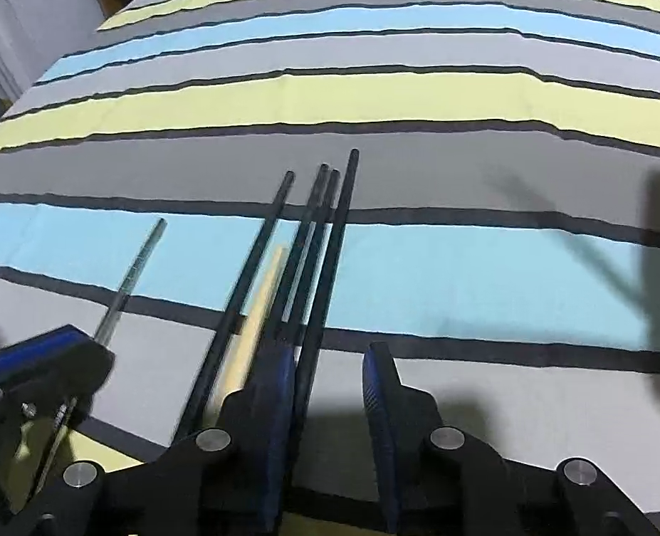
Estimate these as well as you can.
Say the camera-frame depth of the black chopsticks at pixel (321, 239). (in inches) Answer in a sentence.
The black chopsticks at pixel (321, 239) sit 6.3 in from the camera.
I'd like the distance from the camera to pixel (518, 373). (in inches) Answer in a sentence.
The estimated depth of pixel (518, 373) from the camera is 4.6 in.
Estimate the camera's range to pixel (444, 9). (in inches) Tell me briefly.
The depth of pixel (444, 9) is 10.1 in.
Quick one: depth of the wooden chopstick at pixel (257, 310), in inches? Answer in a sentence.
The wooden chopstick at pixel (257, 310) lies at roughly 5.8 in from the camera.
